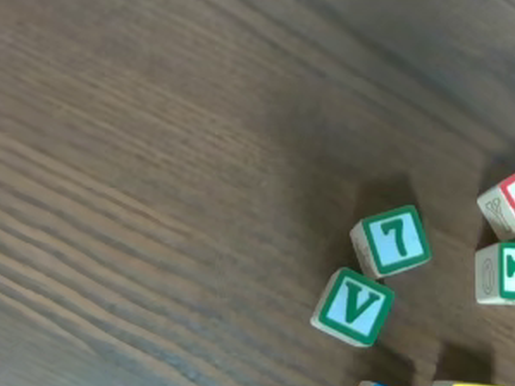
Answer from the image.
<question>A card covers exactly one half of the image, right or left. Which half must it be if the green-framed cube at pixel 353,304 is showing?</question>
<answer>Left.</answer>
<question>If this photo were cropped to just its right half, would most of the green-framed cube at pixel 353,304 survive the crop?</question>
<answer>Yes.</answer>
